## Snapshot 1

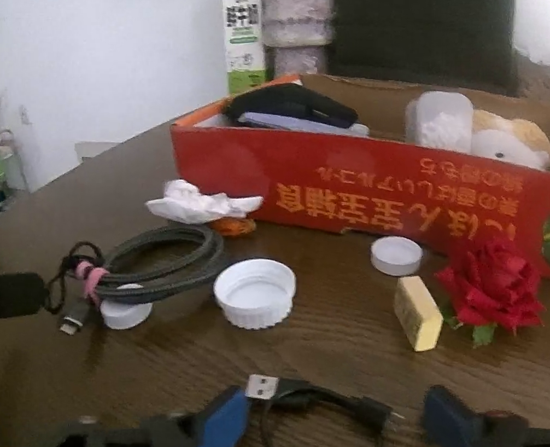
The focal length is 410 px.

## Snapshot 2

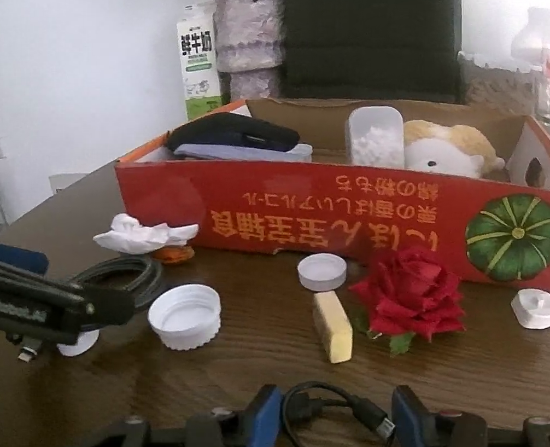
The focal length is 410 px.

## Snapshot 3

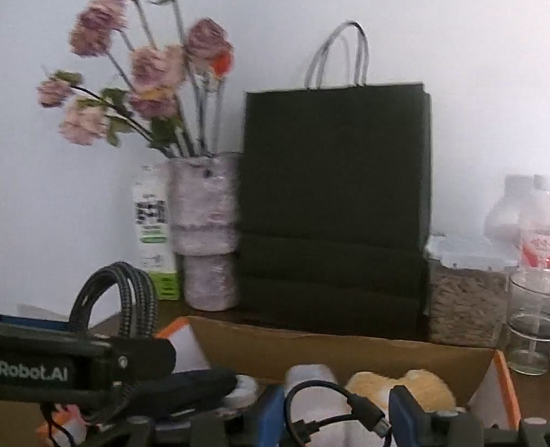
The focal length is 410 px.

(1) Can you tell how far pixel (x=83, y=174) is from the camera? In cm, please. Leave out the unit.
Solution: 88.9
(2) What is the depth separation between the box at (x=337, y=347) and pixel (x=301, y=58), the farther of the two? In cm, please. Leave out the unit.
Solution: 23.7
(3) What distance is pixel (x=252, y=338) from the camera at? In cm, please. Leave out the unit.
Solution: 40.8
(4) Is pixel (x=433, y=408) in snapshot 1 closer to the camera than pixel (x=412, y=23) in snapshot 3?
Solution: Yes.
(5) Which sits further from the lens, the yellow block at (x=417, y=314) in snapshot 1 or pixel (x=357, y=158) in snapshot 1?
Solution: pixel (x=357, y=158) in snapshot 1
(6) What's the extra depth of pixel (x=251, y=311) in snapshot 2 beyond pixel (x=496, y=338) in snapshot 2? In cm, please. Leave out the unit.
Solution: 4.8
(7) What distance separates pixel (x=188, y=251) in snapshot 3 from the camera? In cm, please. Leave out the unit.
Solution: 61.0
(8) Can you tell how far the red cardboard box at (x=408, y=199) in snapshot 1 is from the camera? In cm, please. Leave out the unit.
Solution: 23.3
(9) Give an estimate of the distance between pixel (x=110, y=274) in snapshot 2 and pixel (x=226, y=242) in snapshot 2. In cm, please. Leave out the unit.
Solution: 9.4
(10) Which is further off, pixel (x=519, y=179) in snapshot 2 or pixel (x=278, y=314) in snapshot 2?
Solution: pixel (x=519, y=179) in snapshot 2
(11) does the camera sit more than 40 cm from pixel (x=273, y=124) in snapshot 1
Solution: No.
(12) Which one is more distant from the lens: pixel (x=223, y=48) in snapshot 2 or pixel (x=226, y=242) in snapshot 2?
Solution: pixel (x=223, y=48) in snapshot 2
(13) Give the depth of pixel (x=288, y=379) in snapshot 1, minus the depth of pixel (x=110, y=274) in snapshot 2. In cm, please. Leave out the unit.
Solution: -12.8
